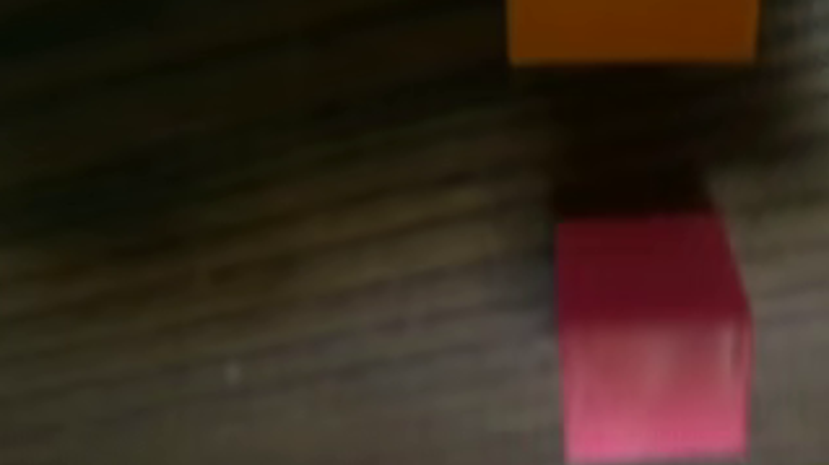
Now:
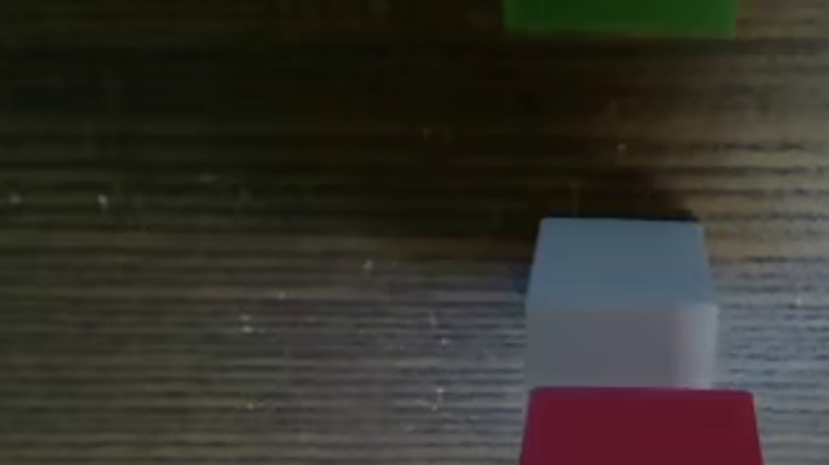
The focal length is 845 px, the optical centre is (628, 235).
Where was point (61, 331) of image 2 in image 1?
out of view
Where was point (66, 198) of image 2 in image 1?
out of view
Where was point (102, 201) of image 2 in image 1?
out of view
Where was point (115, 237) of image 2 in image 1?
out of view
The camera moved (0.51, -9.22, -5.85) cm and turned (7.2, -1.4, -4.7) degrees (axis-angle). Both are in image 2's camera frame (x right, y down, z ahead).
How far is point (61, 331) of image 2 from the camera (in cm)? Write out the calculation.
Same point in image 1: out of view, so can't triangulate
Estimated depth ≈ 14.2 cm
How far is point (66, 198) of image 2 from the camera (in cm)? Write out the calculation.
Same point in image 1: out of view, so can't triangulate
Estimated depth ≈ 13.1 cm
